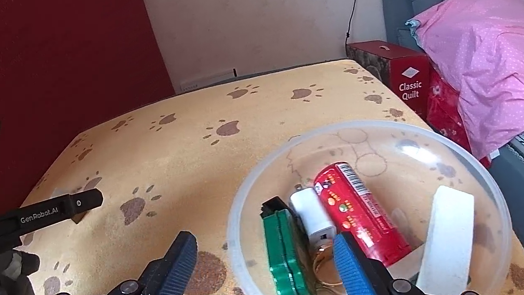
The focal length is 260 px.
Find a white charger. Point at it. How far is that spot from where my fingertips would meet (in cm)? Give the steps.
Where the fingertips would meet: pixel (268, 239), depth ≈ 12.9 cm
White charger: pixel (313, 216), depth ≈ 18.2 cm
Forward = object depth − fingertip depth = 18.2 − 12.9 = 5.3 cm
Right of the fingertips ≈ 3.3 cm
Down from the fingertips ≈ -0.2 cm
Total distance = √(forward² + right² + down²) = √(5.3² + 3.3² + (-0.2)²) = 6.2 cm
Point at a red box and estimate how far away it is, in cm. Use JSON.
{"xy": [403, 74], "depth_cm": 112.6}
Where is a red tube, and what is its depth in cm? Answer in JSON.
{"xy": [361, 212], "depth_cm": 16.5}
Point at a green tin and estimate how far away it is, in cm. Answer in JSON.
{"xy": [288, 260], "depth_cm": 14.6}
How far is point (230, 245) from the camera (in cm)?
17.5
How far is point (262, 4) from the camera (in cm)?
139.1
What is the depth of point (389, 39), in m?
1.47
